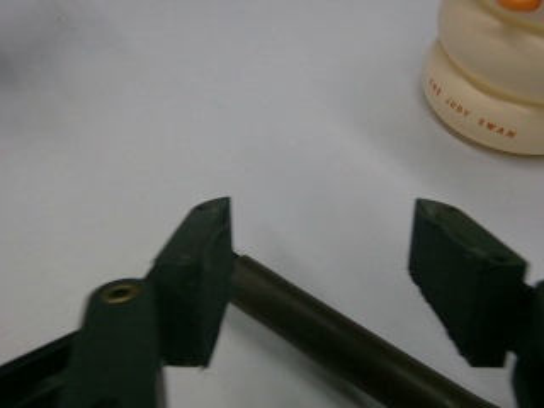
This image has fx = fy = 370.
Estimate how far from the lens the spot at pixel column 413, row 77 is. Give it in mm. Approximately 232 millimetres.
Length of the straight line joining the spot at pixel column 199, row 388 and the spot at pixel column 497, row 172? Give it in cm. They're about 17.1 centimetres apart.
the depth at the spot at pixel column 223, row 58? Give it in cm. Roughly 25.7 centimetres from the viewpoint.
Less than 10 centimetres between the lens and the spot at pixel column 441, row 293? Yes
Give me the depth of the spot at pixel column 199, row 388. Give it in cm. 13.7 centimetres, roughly.
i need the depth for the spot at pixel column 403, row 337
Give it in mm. Roughly 140 millimetres.
